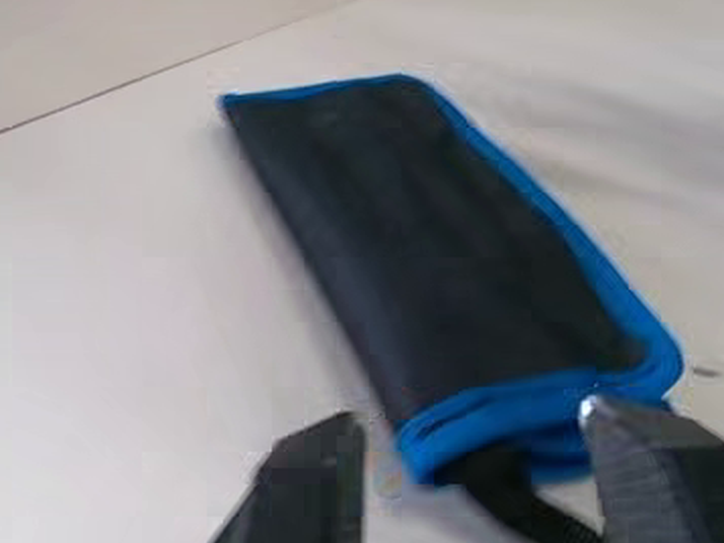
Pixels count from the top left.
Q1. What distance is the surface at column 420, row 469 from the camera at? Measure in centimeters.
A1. roughly 16.6 cm

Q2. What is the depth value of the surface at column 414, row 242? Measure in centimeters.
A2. roughly 22.2 cm

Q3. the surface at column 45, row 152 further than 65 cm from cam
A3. no

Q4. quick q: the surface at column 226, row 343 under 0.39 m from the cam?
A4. yes

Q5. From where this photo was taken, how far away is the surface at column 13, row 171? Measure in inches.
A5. roughly 10.1 in

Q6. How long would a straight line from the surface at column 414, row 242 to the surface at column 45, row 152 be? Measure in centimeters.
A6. roughly 12.9 cm

